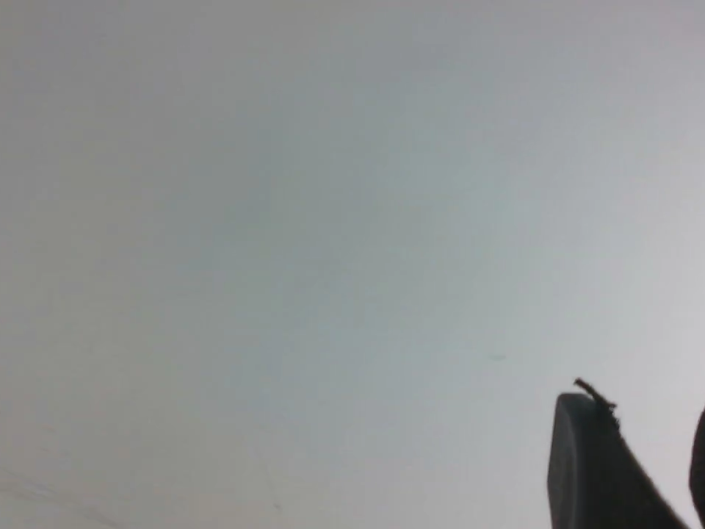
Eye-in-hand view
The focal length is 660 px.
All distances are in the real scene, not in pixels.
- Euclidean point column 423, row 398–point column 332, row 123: 25.2 centimetres
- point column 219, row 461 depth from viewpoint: 60.5 centimetres
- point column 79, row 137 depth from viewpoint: 54.6 centimetres
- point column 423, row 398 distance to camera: 58.8 centimetres
